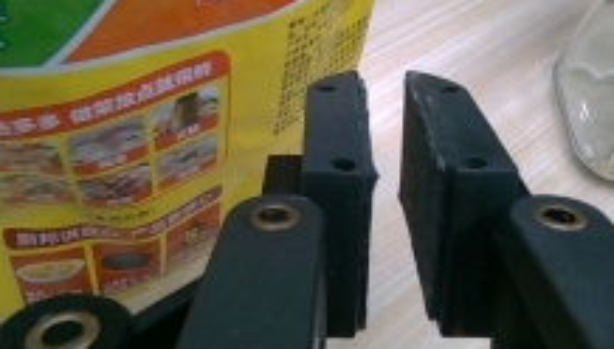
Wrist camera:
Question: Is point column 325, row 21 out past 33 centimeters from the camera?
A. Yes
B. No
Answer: B

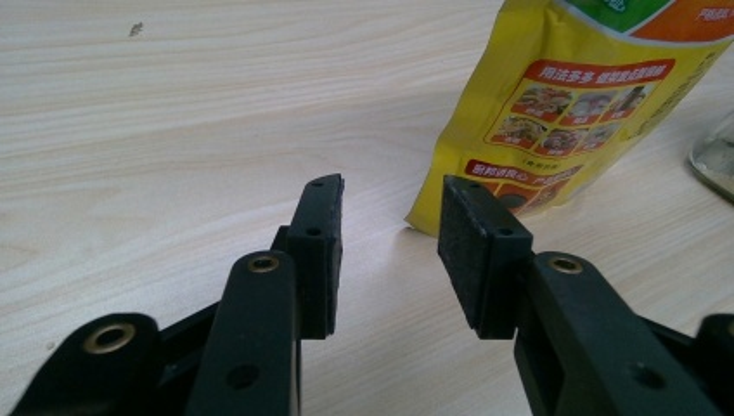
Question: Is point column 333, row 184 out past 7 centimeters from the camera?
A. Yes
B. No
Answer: A

